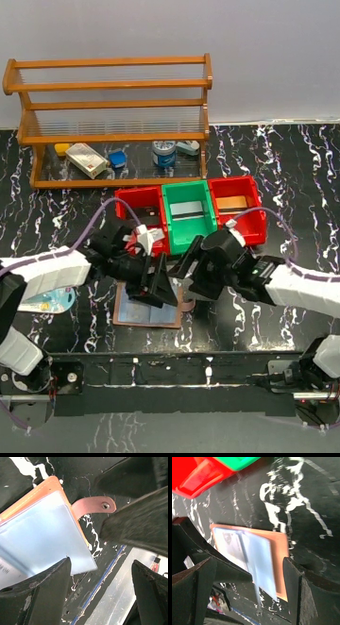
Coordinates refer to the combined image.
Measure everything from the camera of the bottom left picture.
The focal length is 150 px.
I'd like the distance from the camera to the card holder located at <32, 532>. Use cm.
13.7
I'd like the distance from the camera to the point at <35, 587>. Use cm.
8.0
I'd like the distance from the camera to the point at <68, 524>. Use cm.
15.4
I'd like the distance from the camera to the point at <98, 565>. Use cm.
27.7
